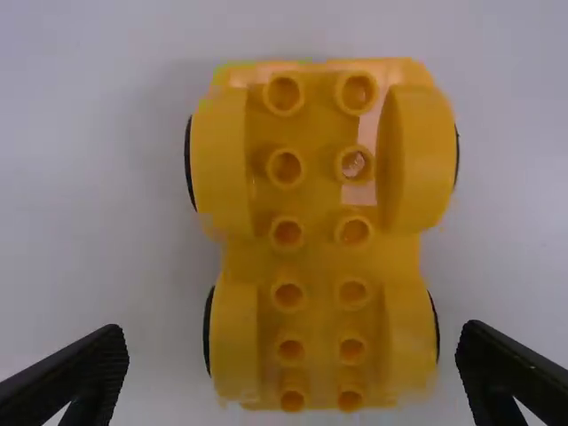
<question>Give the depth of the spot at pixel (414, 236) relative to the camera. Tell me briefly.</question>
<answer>8.4 cm or so.</answer>
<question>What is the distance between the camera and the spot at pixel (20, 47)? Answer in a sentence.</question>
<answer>Its depth is about 9.4 cm.</answer>
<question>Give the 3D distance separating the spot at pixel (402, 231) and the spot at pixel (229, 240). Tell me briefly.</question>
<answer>Just about 4.1 cm.</answer>
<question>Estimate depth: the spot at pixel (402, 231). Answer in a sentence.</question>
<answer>It's 8.0 cm away.</answer>
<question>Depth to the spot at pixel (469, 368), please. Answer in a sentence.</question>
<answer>The spot at pixel (469, 368) sits about 8.9 cm away.</answer>
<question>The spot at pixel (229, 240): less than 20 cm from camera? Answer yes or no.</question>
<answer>yes</answer>
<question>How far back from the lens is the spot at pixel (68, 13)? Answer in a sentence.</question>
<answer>I'd say 9.2 cm.</answer>
